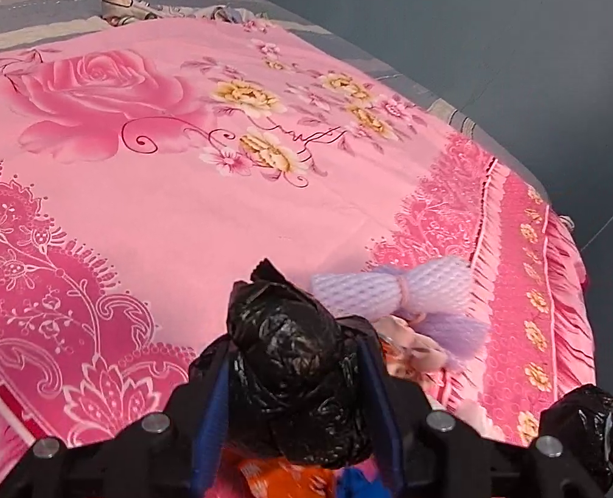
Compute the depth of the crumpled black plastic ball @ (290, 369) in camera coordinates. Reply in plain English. It's 10 cm away.
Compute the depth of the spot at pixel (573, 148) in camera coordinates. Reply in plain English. It's 132 cm away.
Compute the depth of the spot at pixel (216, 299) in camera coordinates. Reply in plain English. It's 28 cm away.
